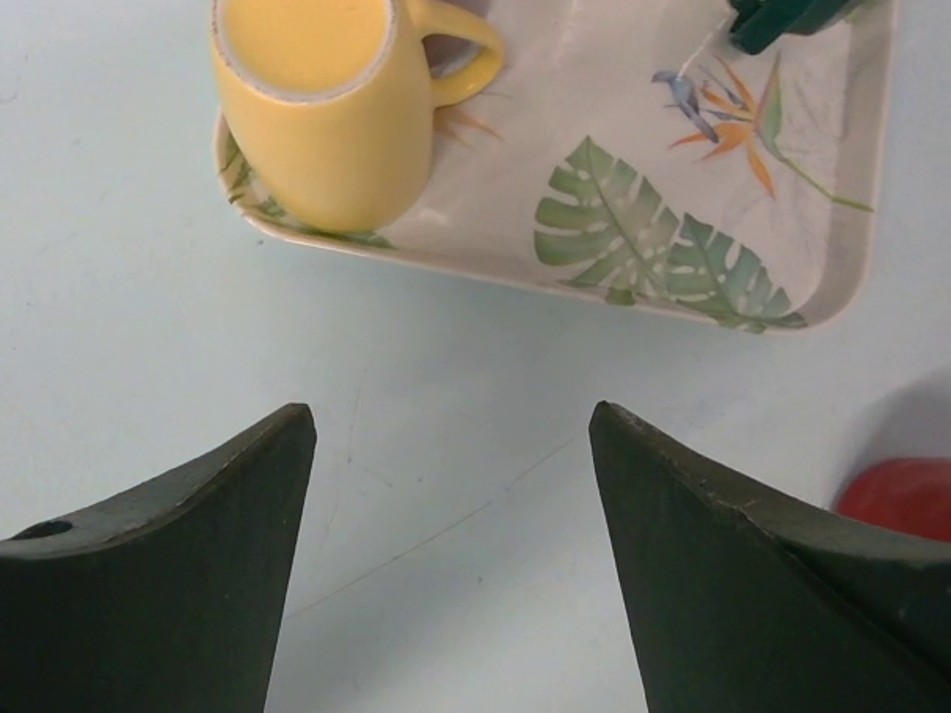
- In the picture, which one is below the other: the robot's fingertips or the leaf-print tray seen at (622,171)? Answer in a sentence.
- In the picture, the robot's fingertips are below the leaf-print tray seen at (622,171).
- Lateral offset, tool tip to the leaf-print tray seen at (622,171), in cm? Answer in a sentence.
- I'd say 8.1 centimeters right.
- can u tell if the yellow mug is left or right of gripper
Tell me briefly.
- Left, no doubt.
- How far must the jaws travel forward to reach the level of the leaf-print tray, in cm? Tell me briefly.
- Close to 16.8 centimeters.
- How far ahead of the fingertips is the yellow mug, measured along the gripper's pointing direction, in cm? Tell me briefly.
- The yellow mug: 9.1 centimeters.
